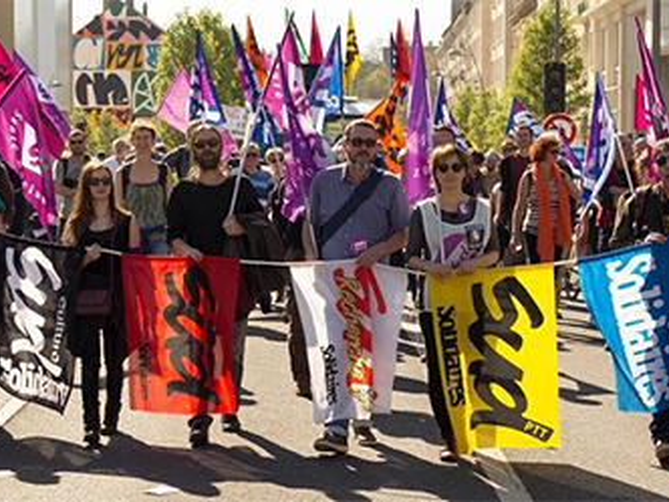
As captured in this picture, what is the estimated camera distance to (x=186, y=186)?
32.7 ft

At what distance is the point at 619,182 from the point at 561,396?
537 cm

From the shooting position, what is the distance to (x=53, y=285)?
383 inches

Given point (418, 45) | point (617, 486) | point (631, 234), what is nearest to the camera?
point (617, 486)

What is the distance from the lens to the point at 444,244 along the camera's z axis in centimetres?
943

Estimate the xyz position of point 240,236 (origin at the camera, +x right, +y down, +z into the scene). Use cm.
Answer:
(-46, -7, 994)

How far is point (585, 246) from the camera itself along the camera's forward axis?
45.4ft

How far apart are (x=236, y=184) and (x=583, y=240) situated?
421 centimetres

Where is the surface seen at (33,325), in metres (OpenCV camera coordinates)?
(-1.46, 0.36, 9.77)

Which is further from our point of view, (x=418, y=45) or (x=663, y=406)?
(x=418, y=45)

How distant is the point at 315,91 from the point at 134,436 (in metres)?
9.44

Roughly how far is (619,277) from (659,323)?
29 centimetres

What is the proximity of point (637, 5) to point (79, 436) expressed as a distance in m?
54.3

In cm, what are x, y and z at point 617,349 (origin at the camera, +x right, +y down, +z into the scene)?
(128, 45, 917)

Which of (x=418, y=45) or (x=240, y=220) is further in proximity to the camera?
(x=418, y=45)

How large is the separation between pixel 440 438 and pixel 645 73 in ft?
15.4

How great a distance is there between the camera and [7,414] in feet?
35.4

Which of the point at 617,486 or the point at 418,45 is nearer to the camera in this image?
the point at 617,486

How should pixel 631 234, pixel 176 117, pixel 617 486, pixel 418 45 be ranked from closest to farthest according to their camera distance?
pixel 617 486
pixel 631 234
pixel 418 45
pixel 176 117

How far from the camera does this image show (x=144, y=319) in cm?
965

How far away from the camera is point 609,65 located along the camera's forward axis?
2690 inches

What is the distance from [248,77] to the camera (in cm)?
2084

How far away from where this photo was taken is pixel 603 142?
15329mm
